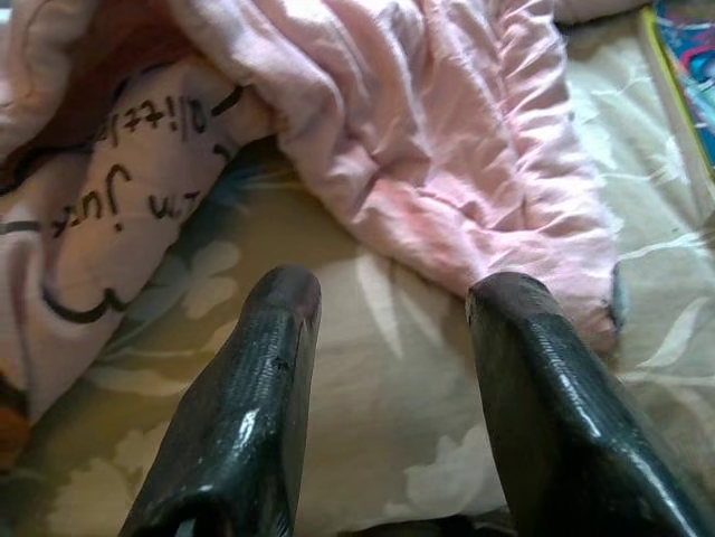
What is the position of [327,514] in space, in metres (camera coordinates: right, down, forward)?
(-0.016, 0.120, 0.217)

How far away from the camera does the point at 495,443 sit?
3.28 inches

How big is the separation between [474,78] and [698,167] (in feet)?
0.530

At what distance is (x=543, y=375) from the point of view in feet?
0.207

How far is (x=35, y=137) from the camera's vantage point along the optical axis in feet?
0.635

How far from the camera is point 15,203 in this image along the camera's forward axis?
0.590 ft

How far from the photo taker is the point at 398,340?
0.226 metres

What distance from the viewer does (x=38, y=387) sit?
177 mm

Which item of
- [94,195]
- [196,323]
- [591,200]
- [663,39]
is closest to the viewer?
[94,195]

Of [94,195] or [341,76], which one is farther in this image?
[341,76]

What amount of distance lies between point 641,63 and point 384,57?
0.819 feet

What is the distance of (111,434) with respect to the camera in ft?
0.658

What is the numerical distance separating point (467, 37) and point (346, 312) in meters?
0.193

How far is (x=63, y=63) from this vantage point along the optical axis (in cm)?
17.4

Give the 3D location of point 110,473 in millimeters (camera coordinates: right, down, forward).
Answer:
(-111, 93, 200)

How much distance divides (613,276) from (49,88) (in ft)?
0.858

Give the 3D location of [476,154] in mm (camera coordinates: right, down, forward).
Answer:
(68, -63, 265)

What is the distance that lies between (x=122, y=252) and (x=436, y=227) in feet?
0.482

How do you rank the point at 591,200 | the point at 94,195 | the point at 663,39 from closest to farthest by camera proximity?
1. the point at 94,195
2. the point at 591,200
3. the point at 663,39

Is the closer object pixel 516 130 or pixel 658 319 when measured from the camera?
pixel 658 319

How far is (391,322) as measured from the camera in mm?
229

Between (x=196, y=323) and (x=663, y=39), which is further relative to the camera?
(x=663, y=39)

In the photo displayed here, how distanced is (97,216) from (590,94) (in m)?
0.342
